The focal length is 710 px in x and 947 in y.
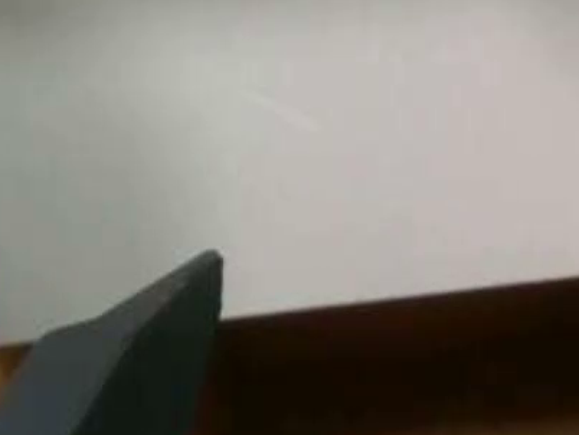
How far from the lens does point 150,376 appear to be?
0.108 meters

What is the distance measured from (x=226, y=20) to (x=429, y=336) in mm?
410

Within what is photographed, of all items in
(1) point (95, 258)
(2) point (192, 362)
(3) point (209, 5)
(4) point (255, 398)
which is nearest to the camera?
(2) point (192, 362)

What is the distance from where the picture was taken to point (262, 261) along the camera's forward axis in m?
0.294

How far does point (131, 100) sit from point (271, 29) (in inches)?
2.26

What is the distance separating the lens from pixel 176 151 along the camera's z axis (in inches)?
11.18

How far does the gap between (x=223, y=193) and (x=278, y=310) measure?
0.044 metres

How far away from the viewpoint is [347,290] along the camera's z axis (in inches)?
11.50

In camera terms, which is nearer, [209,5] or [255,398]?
[209,5]

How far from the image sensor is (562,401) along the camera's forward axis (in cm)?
52.8

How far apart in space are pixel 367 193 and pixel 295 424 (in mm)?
336

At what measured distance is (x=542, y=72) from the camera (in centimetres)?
24.9

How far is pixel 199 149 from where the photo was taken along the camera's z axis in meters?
0.282

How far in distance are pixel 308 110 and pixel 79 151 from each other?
0.293ft

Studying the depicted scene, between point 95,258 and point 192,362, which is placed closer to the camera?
point 192,362

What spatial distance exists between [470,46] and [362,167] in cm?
5.4

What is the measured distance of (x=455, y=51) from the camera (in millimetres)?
252

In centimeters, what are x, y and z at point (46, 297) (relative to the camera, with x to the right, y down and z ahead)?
(-9.8, 2.5, 31.9)

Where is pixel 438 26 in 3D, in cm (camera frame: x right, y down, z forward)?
(5.4, -5.2, 25.0)

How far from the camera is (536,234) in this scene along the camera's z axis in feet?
0.889

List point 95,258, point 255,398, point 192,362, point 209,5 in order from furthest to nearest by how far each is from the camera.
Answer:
point 255,398, point 95,258, point 209,5, point 192,362

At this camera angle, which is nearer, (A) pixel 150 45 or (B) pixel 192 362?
(B) pixel 192 362

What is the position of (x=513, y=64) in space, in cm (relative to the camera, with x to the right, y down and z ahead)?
(8.2, -4.3, 25.0)
